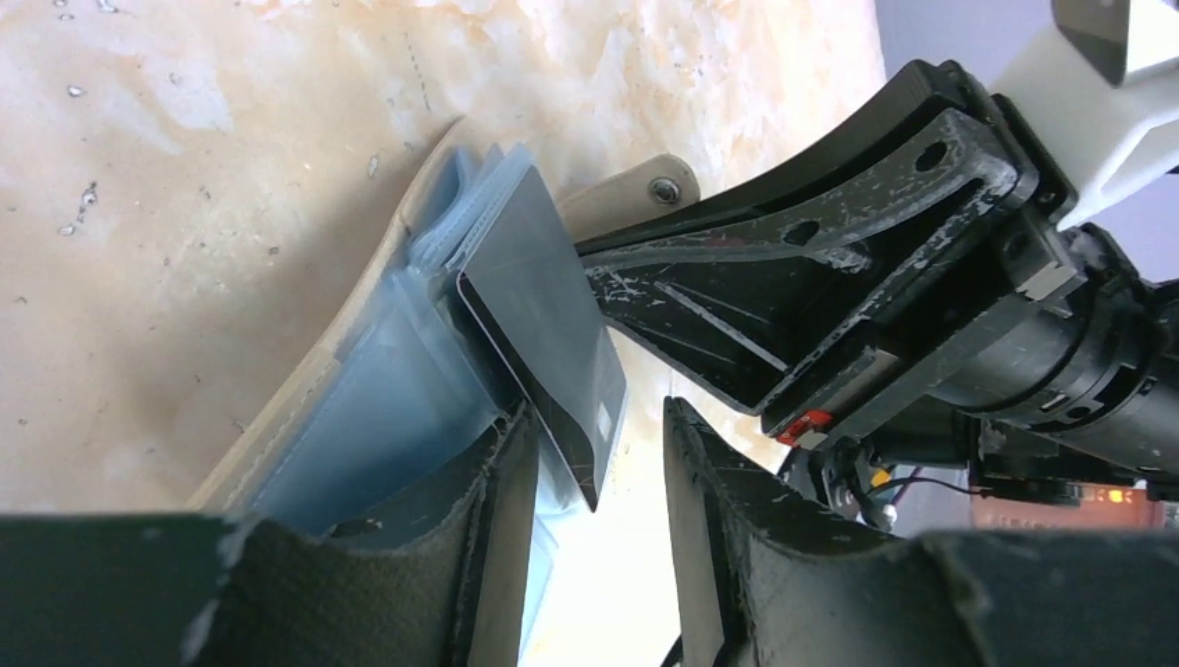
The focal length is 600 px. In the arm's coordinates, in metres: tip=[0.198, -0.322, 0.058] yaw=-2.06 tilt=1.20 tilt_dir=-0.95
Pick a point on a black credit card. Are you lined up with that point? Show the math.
Black credit card: pixel (545, 334)
Going straight down, the gripper lands at: (563, 411)
Error right in the picture ~ -0.008 m
Error up in the picture ~ 0.019 m
Picture right, in the arm's axes = (cos(yaw), sin(yaw)) = (cos(-2.06), sin(-2.06)) = (-0.470, -0.883)
Picture up, in the arm's axes = (-sin(yaw), cos(yaw)) = (0.883, -0.470)
Move = error right * picture right + error up * picture up = -0.008 * (-0.470, -0.883) + 0.019 * (0.883, -0.470) = (0.021, -0.002) m
Goal = tip + move = (0.198, -0.322) + (0.021, -0.002) = (0.219, -0.324) m
Length of the move = sqrt(0.021**2 + (-0.002)**2) = 0.021 m
Lined up (within 0.02 m)? 0.021 >= 0.02, so no
